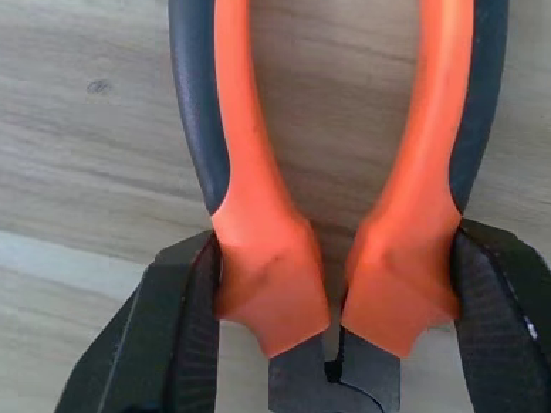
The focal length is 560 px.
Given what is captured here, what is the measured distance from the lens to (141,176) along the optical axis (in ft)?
0.357

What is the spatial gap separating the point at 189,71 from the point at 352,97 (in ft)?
0.102

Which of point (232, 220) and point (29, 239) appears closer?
point (232, 220)

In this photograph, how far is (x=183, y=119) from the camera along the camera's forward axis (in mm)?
88

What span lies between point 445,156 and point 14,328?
0.093 meters

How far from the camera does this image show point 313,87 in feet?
0.330

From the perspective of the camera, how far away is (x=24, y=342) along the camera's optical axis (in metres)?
0.118

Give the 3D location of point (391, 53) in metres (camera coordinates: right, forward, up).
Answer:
(0.020, 0.098, 0.027)

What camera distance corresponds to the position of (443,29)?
8.3 cm

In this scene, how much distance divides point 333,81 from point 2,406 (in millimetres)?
97

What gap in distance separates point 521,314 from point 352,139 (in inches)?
1.73

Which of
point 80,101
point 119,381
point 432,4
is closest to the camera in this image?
point 119,381

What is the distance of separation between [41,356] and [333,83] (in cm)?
8.2

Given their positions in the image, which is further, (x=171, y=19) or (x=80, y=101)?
(x=80, y=101)

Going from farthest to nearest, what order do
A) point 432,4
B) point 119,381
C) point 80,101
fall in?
point 80,101, point 432,4, point 119,381

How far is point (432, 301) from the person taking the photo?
8.9 cm

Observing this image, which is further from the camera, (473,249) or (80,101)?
(80,101)

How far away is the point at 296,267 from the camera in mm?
88

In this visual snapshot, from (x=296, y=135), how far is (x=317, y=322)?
0.111ft

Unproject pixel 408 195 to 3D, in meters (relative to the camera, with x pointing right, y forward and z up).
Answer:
(0.021, 0.087, 0.002)

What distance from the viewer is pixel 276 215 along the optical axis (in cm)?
8.7

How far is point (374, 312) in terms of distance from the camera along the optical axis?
0.090m

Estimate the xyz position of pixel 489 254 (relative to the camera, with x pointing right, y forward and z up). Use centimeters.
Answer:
(3.0, 7.9, -0.7)
